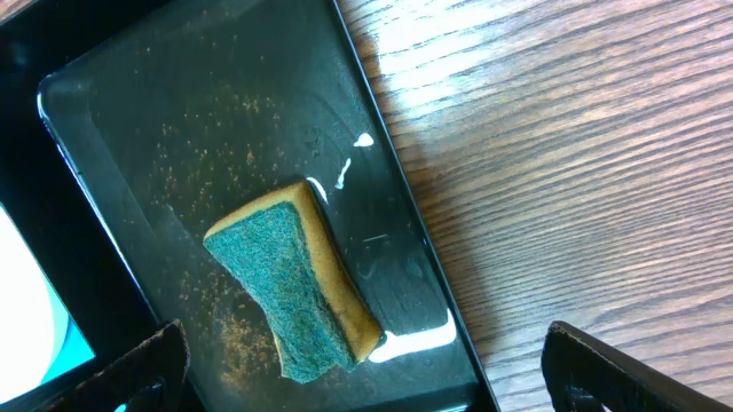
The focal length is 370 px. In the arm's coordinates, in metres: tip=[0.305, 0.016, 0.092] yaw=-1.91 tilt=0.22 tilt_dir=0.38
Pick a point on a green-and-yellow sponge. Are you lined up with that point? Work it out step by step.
Green-and-yellow sponge: pixel (292, 287)
Spot straight below the gripper: (392, 221)
Gap right in the image ≈ -0.044 m
Gap up in the image ≈ -0.026 m
Image right, in the arm's axes = (cos(yaw), sin(yaw)) = (cos(-1.91), sin(-1.91)) = (-0.333, -0.943)
Image up, in the arm's axes = (-sin(yaw), cos(yaw)) = (0.943, -0.333)
Move = gap right × image right + gap up × image up = -0.044 × (-0.333, -0.943) + (-0.026) × (0.943, -0.333) = (-0.010, 0.050) m
New position = tip + move = (0.305, 0.016) + (-0.010, 0.050) = (0.295, 0.066) m
Length of the move = √((-0.010)² + 0.050²) = 0.051 m
Lined up (within 0.02 m)? 0.051 ≥ 0.02, so no
